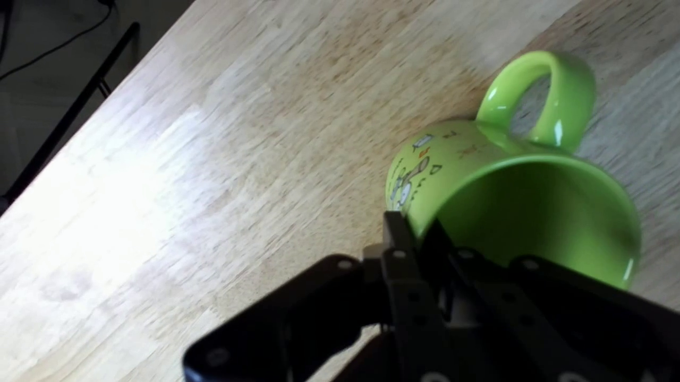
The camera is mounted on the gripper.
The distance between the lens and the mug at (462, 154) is 0.155 m.
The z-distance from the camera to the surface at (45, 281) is 0.276 m.
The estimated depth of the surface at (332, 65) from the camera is 0.222 m.
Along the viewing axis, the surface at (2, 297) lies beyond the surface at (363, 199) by 0.038 m.
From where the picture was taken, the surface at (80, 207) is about 0.257 m away.
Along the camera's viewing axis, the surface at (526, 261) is 0.122 m out.
